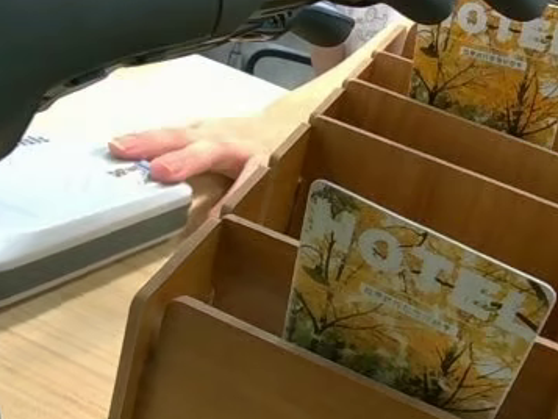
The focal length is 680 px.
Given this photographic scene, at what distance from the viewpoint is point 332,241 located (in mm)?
135

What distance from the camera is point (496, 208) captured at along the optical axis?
0.186 meters

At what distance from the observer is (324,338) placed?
15.1 cm

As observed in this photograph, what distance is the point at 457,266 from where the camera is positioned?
122 mm

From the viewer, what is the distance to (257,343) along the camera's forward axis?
148mm

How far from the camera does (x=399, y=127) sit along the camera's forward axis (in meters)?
0.211

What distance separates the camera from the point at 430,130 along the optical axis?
0.678 ft
